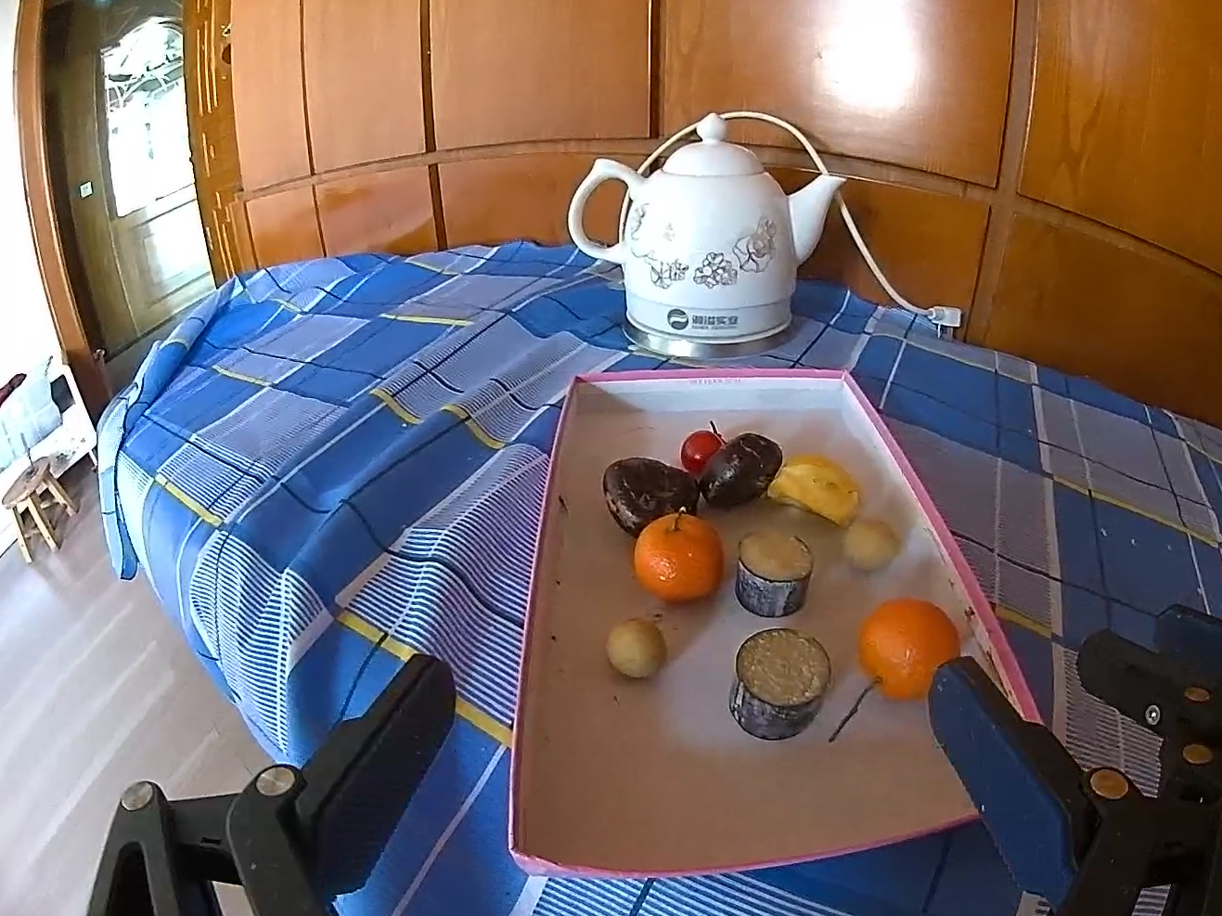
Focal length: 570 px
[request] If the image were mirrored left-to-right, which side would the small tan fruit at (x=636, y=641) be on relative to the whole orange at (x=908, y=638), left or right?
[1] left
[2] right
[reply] 2
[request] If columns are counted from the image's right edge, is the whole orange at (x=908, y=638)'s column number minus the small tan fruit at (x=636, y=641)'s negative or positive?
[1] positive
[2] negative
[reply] 2
